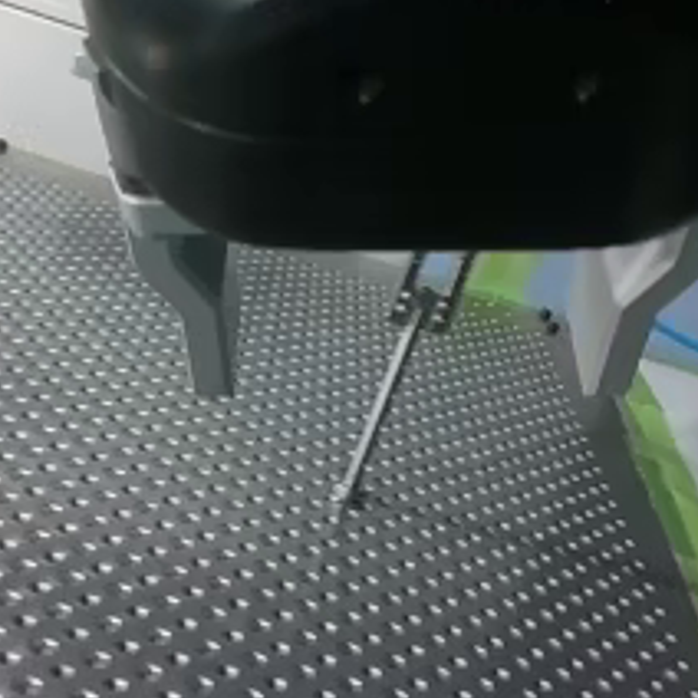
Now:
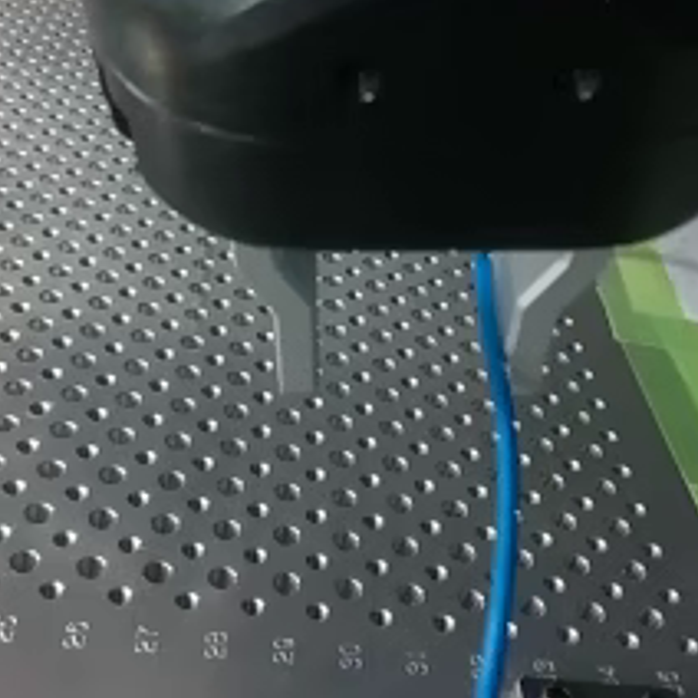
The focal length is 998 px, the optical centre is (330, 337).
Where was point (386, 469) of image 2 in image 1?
out of view
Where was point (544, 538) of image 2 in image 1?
out of view
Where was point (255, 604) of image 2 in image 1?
out of view
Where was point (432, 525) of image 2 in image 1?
out of view
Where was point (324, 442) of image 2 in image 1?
out of view
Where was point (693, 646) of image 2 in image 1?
out of view
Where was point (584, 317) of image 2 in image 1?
[690, 657]
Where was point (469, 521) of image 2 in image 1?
out of view
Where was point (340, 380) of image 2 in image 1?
out of view
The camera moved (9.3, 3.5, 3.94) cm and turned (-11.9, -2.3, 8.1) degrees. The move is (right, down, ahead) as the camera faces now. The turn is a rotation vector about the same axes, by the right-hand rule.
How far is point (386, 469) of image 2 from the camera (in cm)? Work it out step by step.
Same point in image 1: out of view, so can't triangulate
Depth ≈ 36.7 cm
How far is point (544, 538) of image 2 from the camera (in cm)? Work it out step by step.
Same point in image 1: out of view, so can't triangulate
Depth ≈ 35.1 cm
